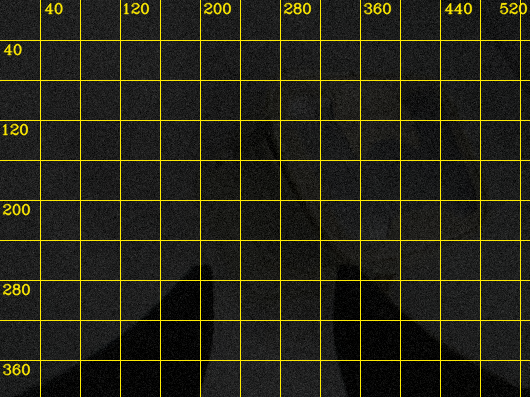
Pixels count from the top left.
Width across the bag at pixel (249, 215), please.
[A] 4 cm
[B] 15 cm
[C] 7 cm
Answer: [B]
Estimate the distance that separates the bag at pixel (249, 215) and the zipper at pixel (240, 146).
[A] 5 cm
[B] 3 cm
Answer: [A]
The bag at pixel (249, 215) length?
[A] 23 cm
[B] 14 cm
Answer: [A]
